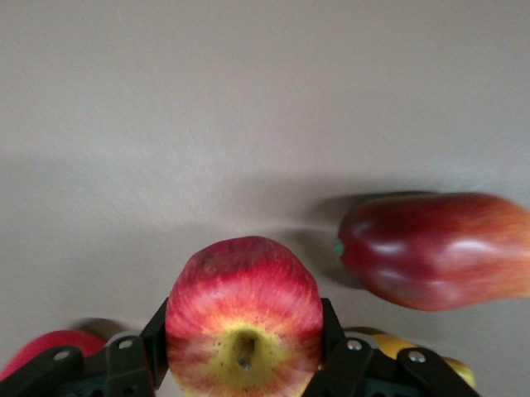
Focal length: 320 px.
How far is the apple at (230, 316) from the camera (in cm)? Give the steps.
True size ≈ 6.3 cm
Endpoints: (166, 316), (322, 316)
Size in pixels = 322 - 166 = 156 px
Depth = focal length · true size / size in pixels = 320 · 6.3 / 156 = 12.9 cm
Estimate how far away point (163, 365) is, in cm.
13.1
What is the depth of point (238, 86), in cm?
21.1
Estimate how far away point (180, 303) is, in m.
0.126
